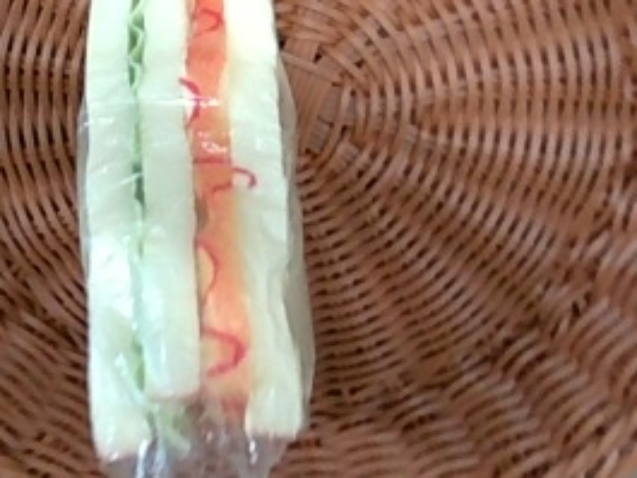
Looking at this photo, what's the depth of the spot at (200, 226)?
8.6 inches
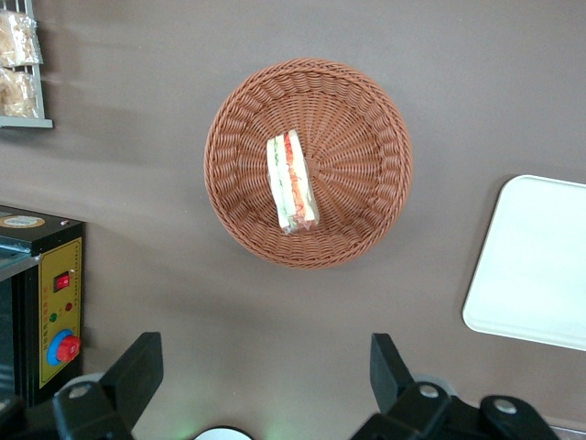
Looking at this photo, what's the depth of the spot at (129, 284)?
24.6 inches
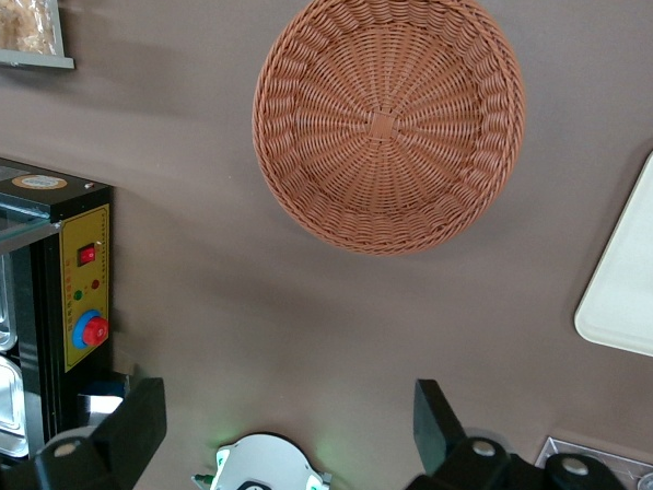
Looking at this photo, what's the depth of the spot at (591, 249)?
20.4 inches
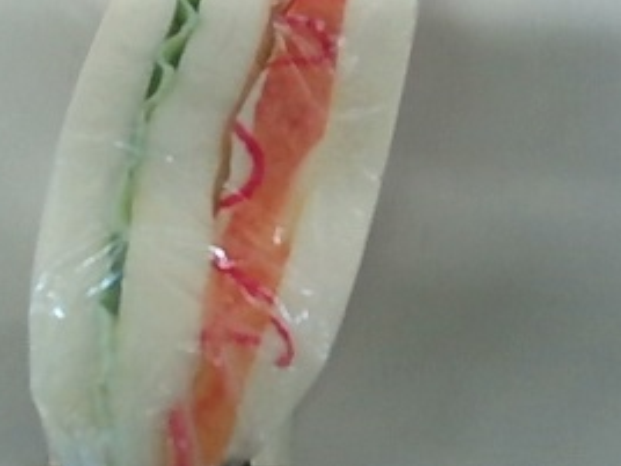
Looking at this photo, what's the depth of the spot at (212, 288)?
4.7 inches
